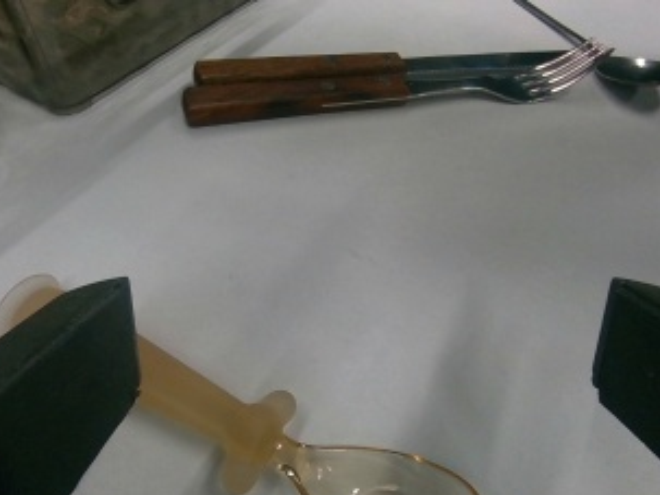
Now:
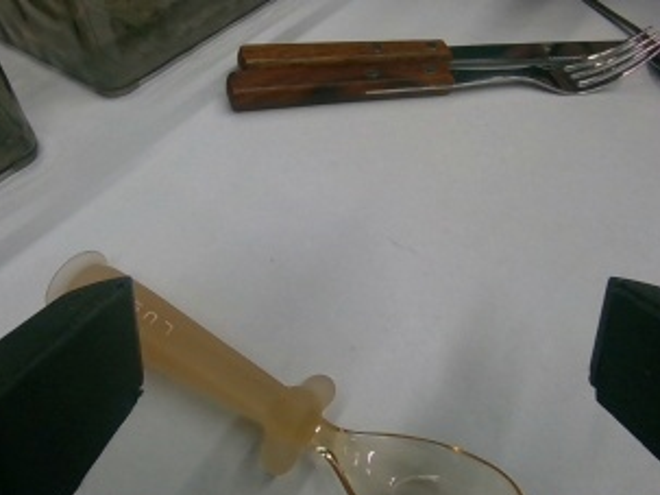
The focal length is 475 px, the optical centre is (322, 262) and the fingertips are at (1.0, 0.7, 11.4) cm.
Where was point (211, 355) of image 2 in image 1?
[166, 375]
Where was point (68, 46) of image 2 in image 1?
[16, 65]
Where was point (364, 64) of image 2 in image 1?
[321, 77]
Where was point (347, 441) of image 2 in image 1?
[309, 457]
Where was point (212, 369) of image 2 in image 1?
[168, 390]
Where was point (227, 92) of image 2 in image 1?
[183, 108]
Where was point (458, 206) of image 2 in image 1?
[417, 214]
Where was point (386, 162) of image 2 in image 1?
[344, 173]
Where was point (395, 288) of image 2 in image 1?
[356, 299]
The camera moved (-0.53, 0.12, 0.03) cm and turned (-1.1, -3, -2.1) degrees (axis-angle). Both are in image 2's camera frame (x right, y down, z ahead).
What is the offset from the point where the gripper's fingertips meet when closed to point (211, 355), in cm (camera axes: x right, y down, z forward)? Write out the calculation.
Match in image 1: (166, 375)
Lens distortion: small
Without the rotation = (166, 375) rotated by (1.1, 3, 2.1) degrees = (190, 358)
Shift in x = 190 - 211 = -21 px
Pixels from centre = 190 - 322 = -132 px
Depth = (focal length * move right - pixels from centre * move ahead) / shift = (475 * (-0.53) - (-132) * 0.03) / (-21) = (-251.75 - (-3.96)) / (-21) = -247.79 / (-21) = 11.8 cm
Right of the camera = (x - centre x) * depth / focal length = (211 - 322) * 11.8 / 475 = -2.8 cm
Down from the camera = (y - centre y) * depth / focal length = (355 - 262) * 11.8 / 475 = 2.3 cm
Offset = (right, down, depth) - fingertips = (-2.8, 2.3, 11.8) - (1.0, 0.7, 11.4) = (-3.8, 1.6, 0.4) cm
Would closing now pinch that exact spot? maybe
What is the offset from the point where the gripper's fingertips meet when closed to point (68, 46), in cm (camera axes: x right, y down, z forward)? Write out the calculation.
Match in image 1: (16, 65)
Lens distortion: small, but the point shifts too little to triangulate reliably
Depth by eye ~ 18.7 cm
Right of the camera = (x - centre x) * depth / focal length = (68 - 322) * 18.7 / 475 = -10.0 cm
Down from the camera = (y - centre y) * depth / focal length = (46 - 262) * 18.7 / 475 = -8.5 cm
Offset = (right, down, depth) - fingertips = (-10.0, -8.5, 18.7) - (1.0, 0.7, 11.4) = (-11.0, -9.2, 7.3) cm
Would closing now pinch that exact spot? no
